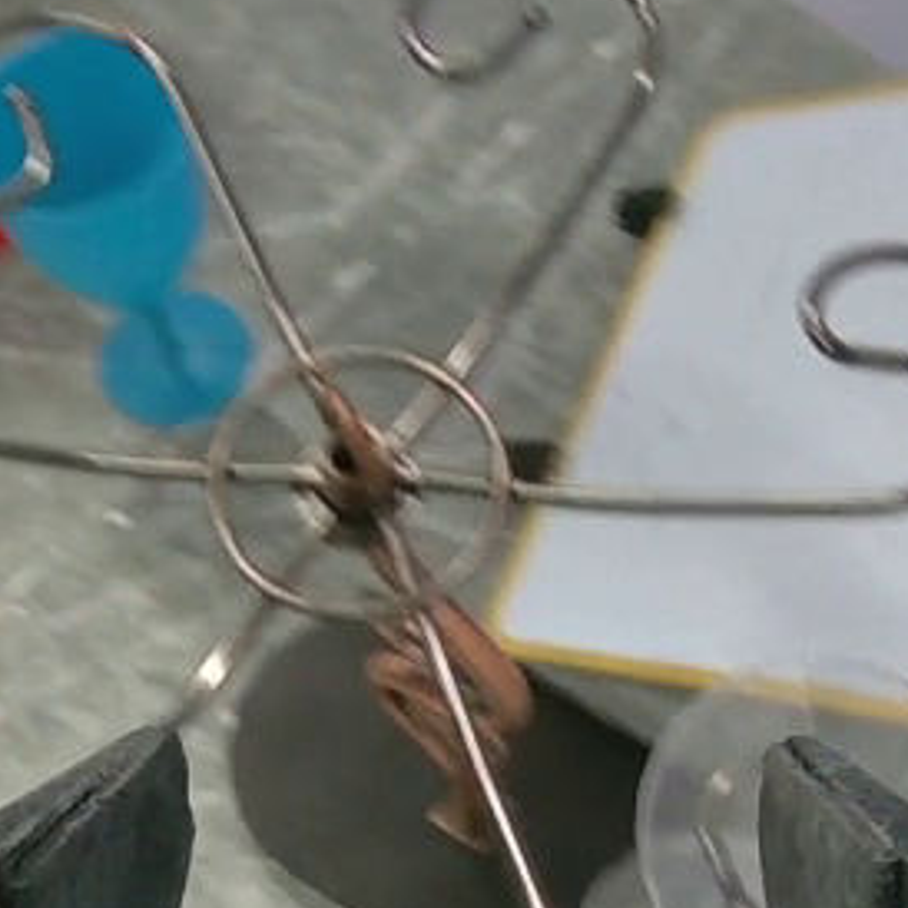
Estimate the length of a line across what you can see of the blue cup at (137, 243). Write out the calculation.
Physical span ≈ 18.0 cm
Edge pixels: (13, 50), (236, 395)
Span in pixels = √((236 − 13)² + (395 − 50)²) = 411 px
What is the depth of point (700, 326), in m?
0.57
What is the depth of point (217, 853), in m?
0.54
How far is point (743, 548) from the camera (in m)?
0.50
